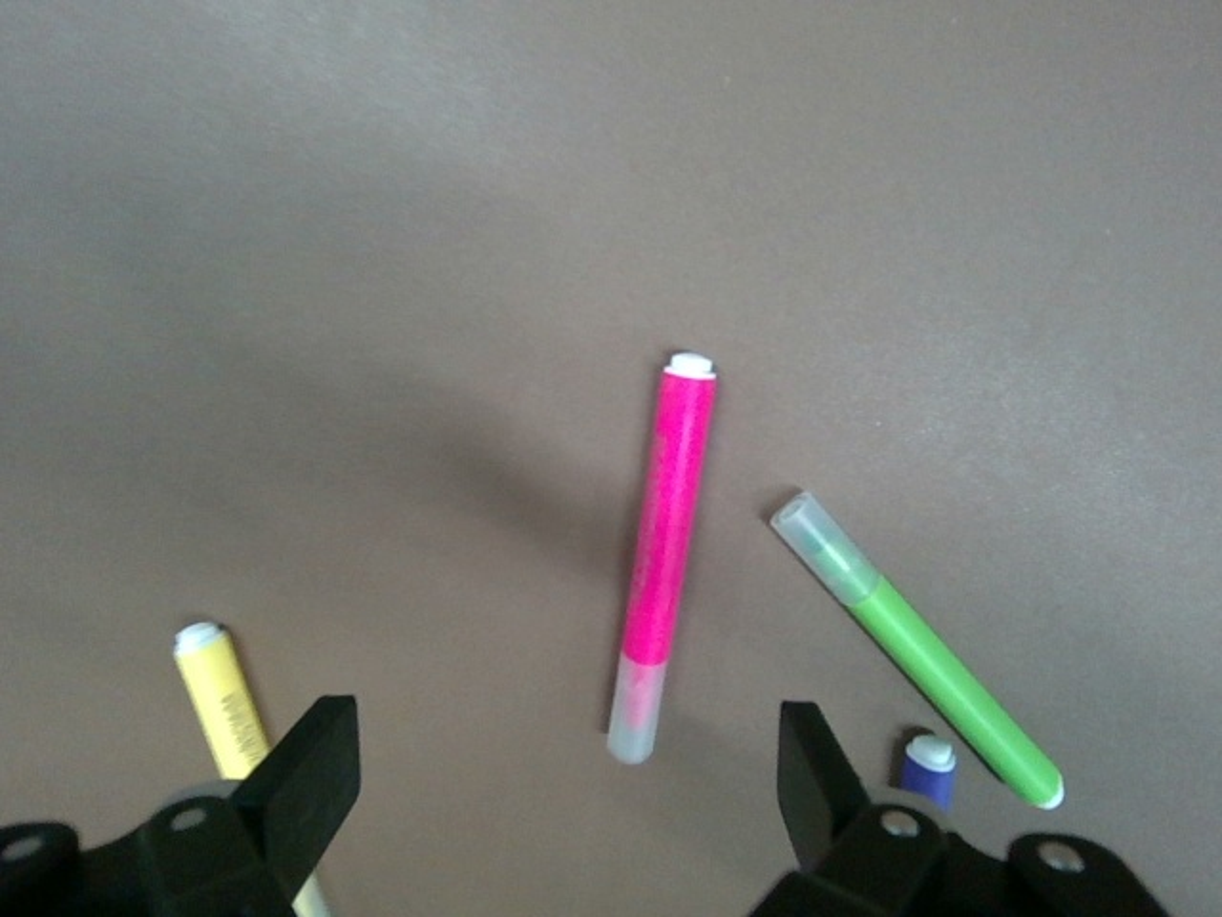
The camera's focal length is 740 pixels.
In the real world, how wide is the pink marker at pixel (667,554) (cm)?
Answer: 1.6 cm
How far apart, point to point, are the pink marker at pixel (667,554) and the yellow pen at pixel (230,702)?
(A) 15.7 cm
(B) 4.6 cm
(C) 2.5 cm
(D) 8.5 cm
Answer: A
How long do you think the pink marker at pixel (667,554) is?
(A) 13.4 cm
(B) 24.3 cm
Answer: A
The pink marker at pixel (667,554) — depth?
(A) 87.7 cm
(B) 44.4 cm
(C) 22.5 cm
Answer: C
